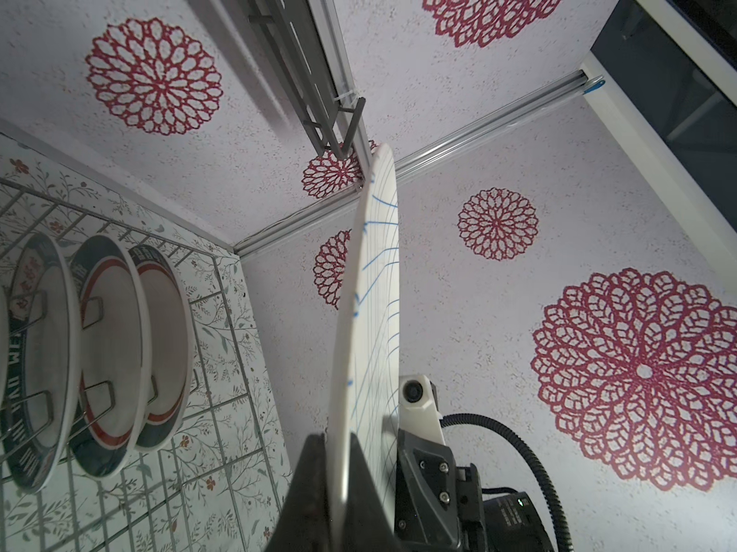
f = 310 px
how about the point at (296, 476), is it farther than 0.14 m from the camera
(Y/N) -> N
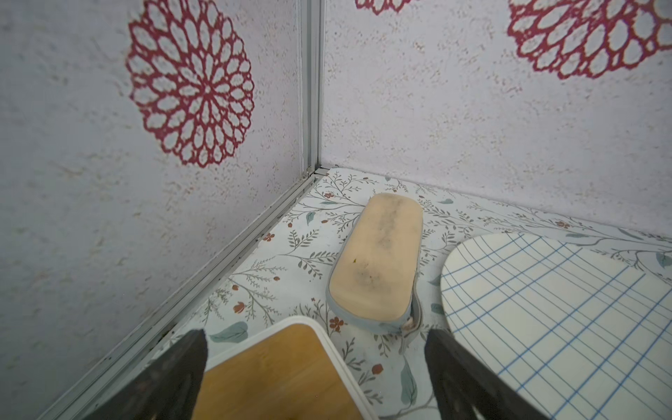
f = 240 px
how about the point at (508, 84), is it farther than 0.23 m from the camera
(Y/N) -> Y
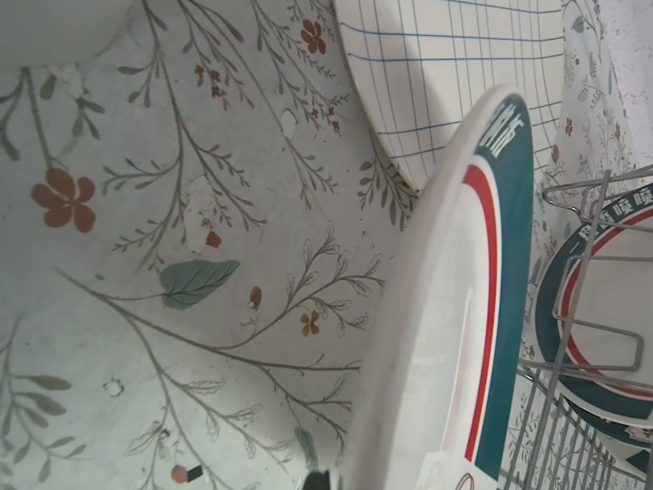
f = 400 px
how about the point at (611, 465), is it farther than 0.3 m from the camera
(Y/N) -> Y
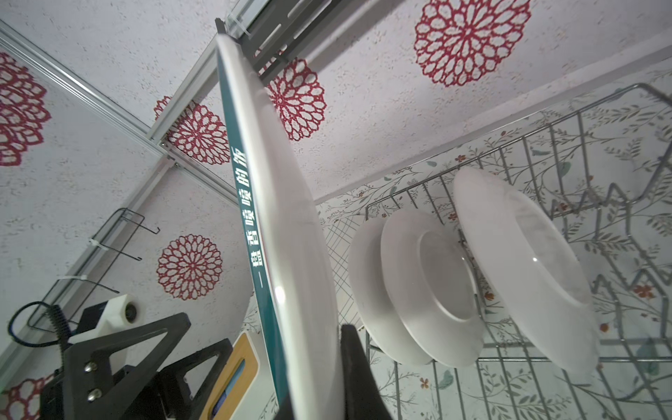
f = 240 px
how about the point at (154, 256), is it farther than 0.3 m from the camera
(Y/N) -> Y
